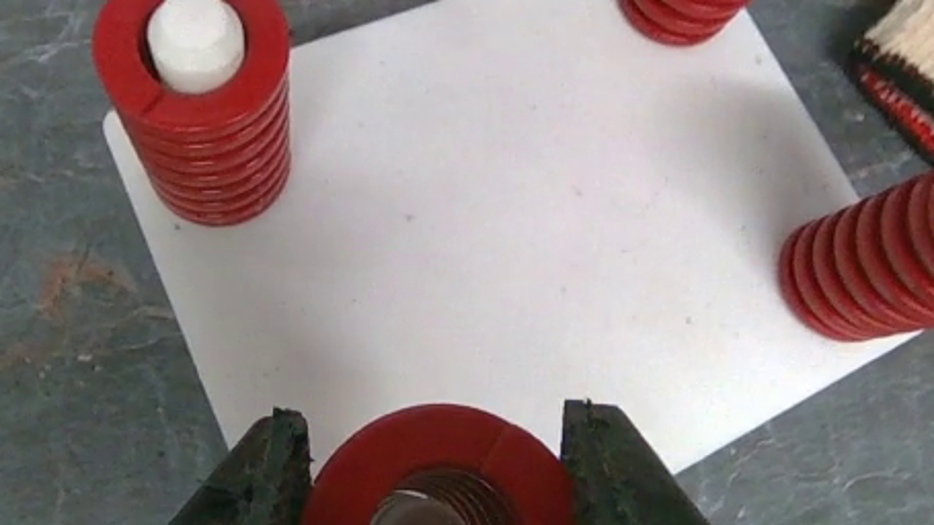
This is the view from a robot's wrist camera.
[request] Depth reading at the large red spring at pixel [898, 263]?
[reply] 6 inches
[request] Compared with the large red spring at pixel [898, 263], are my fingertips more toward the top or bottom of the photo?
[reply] bottom
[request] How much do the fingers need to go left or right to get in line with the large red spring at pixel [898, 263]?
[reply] right: 3 inches
